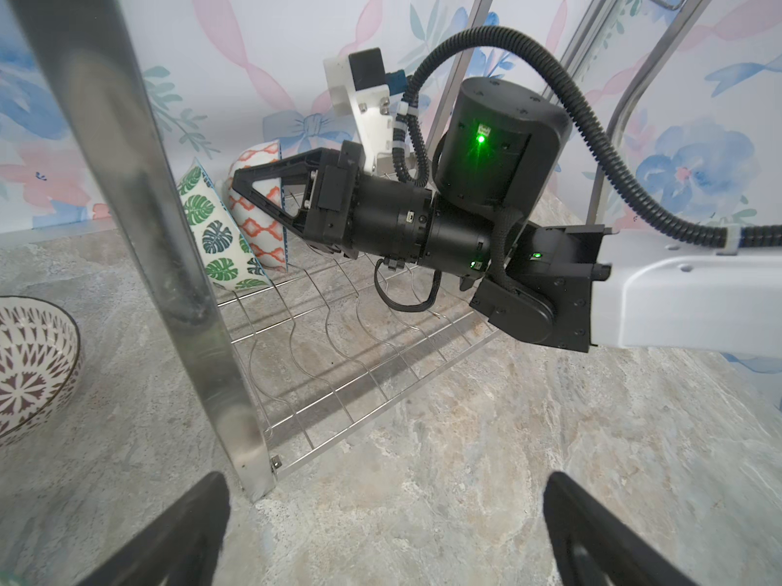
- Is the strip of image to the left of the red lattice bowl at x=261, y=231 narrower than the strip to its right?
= yes
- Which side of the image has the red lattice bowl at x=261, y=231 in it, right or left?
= left
